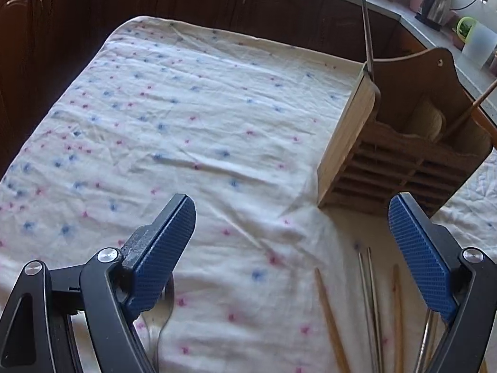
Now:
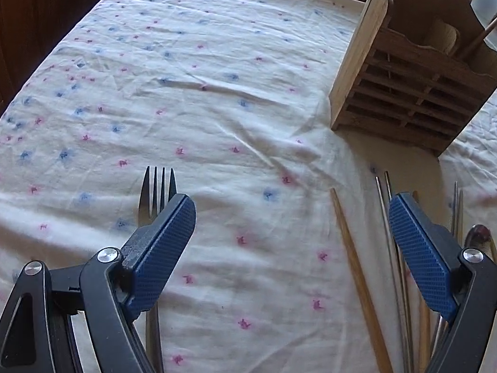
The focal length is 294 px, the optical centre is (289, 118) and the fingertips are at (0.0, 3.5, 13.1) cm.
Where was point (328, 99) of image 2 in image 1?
[316, 175]
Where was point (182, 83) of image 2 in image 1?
[175, 160]
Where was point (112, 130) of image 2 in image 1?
[110, 208]
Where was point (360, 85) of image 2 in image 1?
[346, 171]
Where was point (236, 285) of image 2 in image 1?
[227, 355]
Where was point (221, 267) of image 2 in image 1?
[214, 341]
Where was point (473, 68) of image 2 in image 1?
[457, 149]
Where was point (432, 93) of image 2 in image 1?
[416, 175]
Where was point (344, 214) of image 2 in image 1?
[326, 292]
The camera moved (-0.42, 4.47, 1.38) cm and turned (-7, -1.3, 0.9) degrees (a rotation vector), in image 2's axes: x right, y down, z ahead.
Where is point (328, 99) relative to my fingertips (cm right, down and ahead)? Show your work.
Same point in image 1: (316, 175)
Lens distortion: small
Corrected for the turn = (316, 175) rotated by (7, 1.3, -0.9) degrees = (323, 138)
Shift in y = 138 - 99 = 39 px
Pixels from centre = 138 - 118 = 20 px
Depth = (focal length * move down - pixels from centre * move ahead) / shift = (294 * 4.47 - 20 * 1.38) / 39 = (1314.18 - 27.6) / 39 = 1286.58 / 39 = 33.0 cm
Right of the camera = (x - centre x) * depth / focal length = (328 - 289) * 33.0 / 294 = 4.4 cm
Down from the camera = (y - centre y) * depth / focal length = (99 - 118) * 33.0 / 294 = -2.1 cm
From the fingertips = (right, down, depth) - fingertips = (4.4, -2.1, 33.0) - (0.0, 3.5, 13.1) = (4.4, -5.6, 19.9) cm
Would the fingertips close on that exact spot? no
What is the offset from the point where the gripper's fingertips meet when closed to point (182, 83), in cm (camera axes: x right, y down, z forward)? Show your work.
Same point in image 1: (175, 160)
Lens distortion: too large to triangulate
Depth: about 27.4 cm
Right of the camera: about -10.5 cm
Down from the camera: about -3.4 cm
From the fingertips = (right, down, depth) - fingertips = (-10.5, -3.4, 27.4) - (0.0, 3.5, 13.1) = (-10.5, -6.9, 14.3) cm
Would the fingertips close on that exact spot? no
